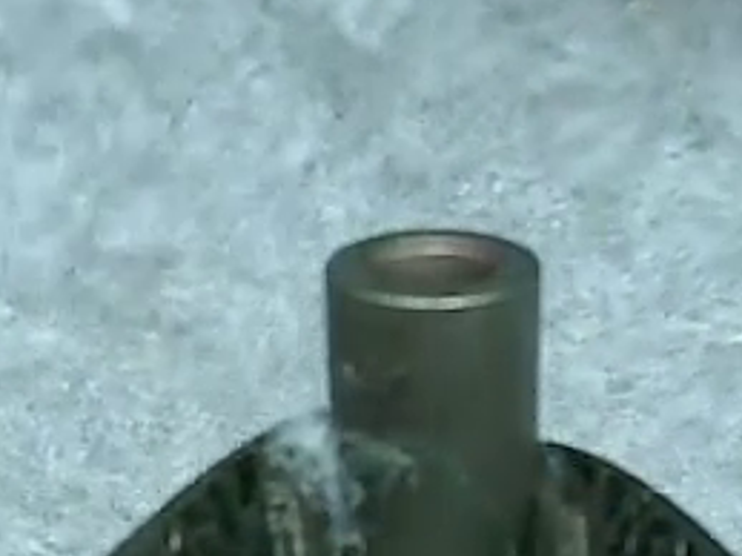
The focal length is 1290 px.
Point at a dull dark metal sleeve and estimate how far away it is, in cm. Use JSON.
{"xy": [434, 310], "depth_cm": 9.7}
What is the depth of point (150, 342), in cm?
22.5
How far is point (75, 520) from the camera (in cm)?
23.8
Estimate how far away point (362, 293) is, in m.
0.099
